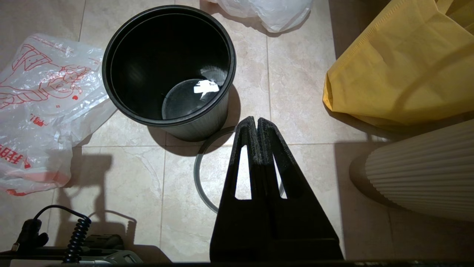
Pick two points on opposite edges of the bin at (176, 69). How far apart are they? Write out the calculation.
Physical size ≈ 26.2 cm
Endpoints: (108, 42), (229, 90)
Size in pixels = √((229 − 108)² + (90 − 42)²) = 130 px
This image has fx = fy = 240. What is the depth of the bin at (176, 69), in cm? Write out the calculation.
Depth = focal length × physical size ÷ size in pixels = 240 × 26.2 ÷ 130 = 48.4 cm
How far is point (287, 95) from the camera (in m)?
0.708
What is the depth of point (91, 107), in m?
0.676
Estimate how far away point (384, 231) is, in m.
0.614
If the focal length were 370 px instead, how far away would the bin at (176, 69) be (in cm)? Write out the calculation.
Depth = focal length × physical size ÷ size in pixels = 370 × 26.2 ÷ 130 = 74.6 cm
